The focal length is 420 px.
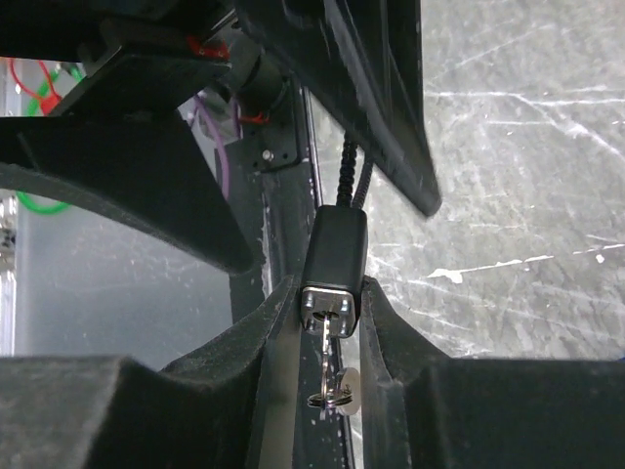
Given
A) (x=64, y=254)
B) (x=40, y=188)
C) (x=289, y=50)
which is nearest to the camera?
(x=289, y=50)

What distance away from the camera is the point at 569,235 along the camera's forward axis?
1.195 feet

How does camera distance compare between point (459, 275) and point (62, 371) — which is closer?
point (62, 371)

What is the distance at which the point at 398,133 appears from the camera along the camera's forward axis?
0.12m

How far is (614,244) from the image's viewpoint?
1.142ft

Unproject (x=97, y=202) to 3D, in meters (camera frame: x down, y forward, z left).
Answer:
(-0.011, 0.158, 0.077)

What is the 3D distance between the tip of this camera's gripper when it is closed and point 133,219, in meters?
0.08

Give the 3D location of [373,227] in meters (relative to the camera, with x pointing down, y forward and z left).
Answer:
(-0.008, 0.445, -0.065)

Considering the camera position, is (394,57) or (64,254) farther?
(64,254)

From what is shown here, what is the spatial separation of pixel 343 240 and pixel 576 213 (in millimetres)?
332

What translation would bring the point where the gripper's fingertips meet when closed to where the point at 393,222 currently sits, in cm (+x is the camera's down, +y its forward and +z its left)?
(-3.1, 28.8, -7.8)

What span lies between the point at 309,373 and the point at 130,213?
33.6cm

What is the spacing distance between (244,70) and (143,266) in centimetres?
29.0

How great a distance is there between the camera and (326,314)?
0.413 ft

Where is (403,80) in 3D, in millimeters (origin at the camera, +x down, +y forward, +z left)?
(-48, 131, -29)

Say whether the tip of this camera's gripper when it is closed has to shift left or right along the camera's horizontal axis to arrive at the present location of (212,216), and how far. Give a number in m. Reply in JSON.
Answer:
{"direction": "left", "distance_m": 0.050}

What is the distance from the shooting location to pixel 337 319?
126 mm

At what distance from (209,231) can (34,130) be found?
6.9cm

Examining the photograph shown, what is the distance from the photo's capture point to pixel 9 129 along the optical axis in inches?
5.49

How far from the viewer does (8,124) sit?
0.14 metres

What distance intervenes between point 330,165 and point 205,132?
0.18 metres

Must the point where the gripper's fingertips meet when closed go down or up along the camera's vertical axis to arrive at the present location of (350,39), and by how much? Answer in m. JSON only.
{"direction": "up", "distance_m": 0.063}

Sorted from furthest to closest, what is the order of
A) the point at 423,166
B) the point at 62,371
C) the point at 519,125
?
1. the point at 519,125
2. the point at 423,166
3. the point at 62,371

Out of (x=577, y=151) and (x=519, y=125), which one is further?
(x=519, y=125)

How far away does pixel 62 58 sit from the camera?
148 mm

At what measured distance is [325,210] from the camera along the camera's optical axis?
0.442ft

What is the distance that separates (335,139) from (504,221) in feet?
0.67
